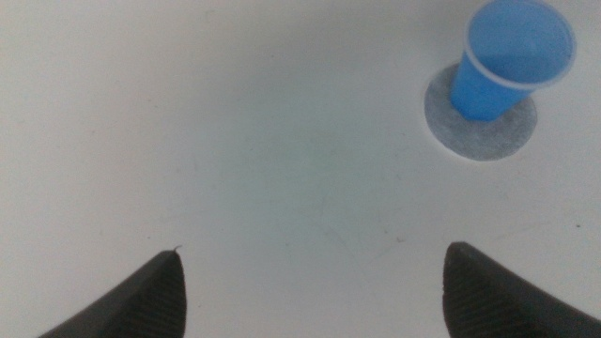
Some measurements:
what sideways move puts the gripper in line with the cup seen at 508,57? No need to be exact. -> The lateral offset of the cup seen at 508,57 from the gripper fingertips is 14 cm right.
From the fingertips, how far forward (along the gripper axis) is the cup seen at 508,57? No need to be exact. -> Ignoring sideways offset, the cup seen at 508,57 is ahead of the fingertips along the tool axis by 21 cm.
